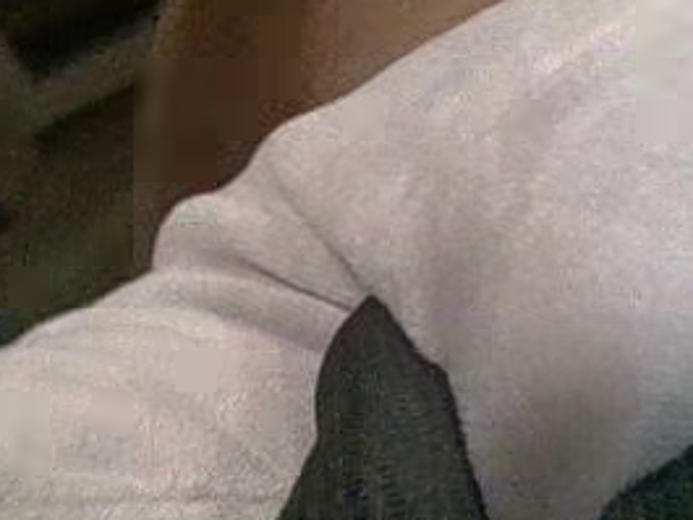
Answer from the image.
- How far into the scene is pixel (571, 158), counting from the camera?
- 7.4 cm
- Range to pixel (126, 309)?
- 12.3 cm
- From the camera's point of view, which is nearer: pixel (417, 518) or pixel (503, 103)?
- Pixel (417, 518)
